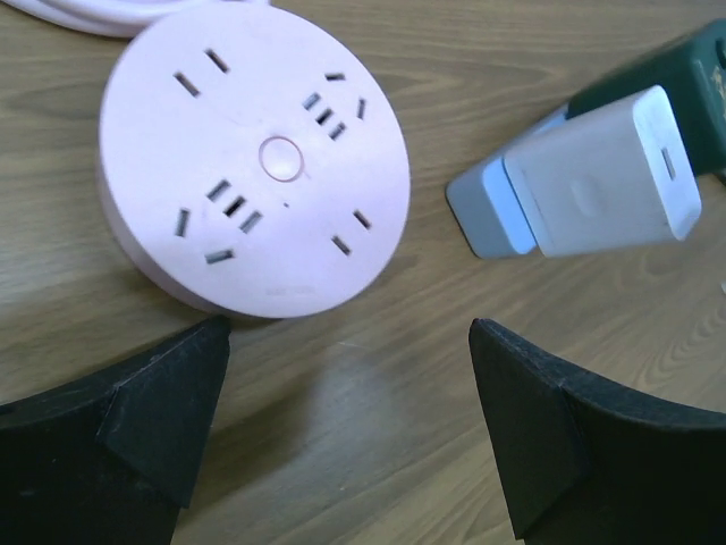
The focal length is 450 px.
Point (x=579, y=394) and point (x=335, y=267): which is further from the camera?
Probably point (x=335, y=267).
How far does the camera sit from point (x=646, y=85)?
About 0.196 m.
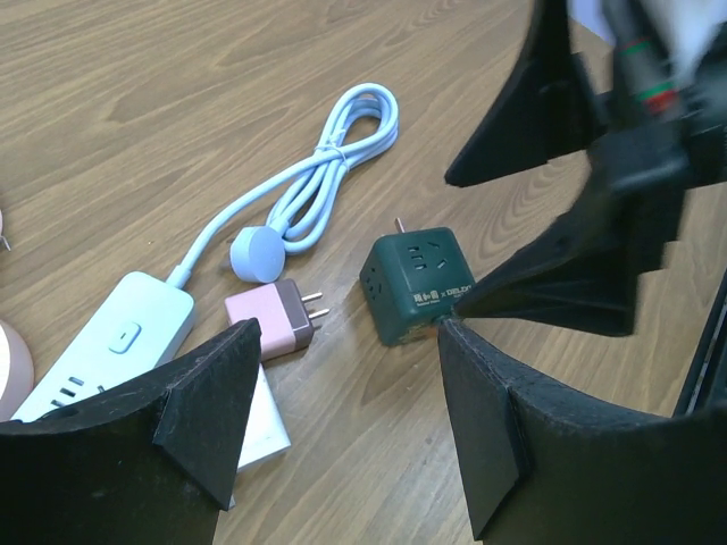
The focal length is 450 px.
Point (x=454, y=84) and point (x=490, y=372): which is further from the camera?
Probably point (x=454, y=84).
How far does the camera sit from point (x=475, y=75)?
About 0.470 m.
